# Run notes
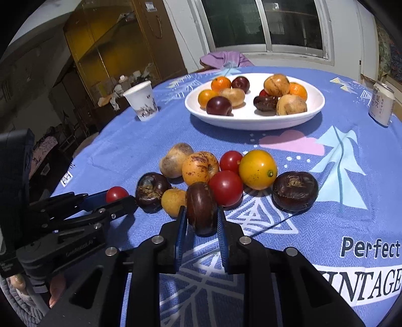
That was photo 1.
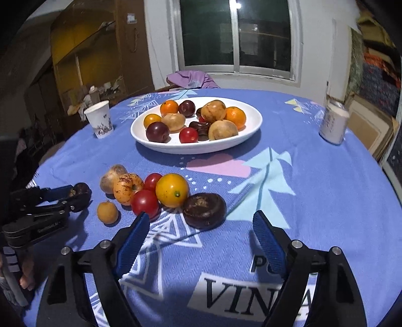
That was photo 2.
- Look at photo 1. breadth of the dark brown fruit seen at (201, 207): 2.3 cm
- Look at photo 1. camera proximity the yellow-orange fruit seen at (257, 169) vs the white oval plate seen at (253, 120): the yellow-orange fruit
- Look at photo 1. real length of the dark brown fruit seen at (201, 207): 4.5 cm
